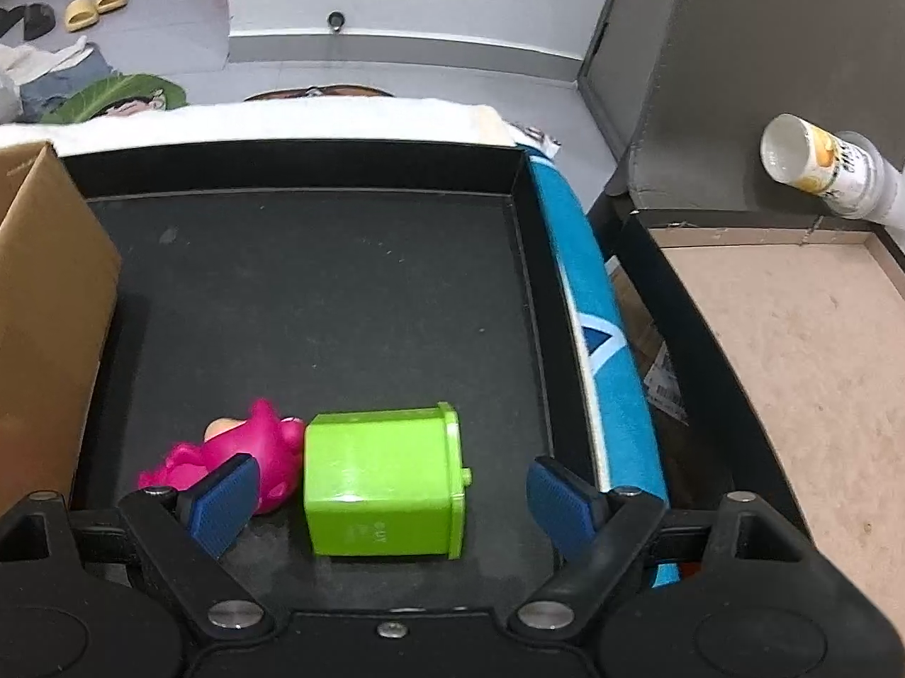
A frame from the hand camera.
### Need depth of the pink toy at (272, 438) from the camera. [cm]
18.2 cm

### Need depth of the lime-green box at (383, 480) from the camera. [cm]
16.2 cm

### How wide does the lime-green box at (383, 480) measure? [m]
0.053 m

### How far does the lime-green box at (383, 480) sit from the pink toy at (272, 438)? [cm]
4.5 cm

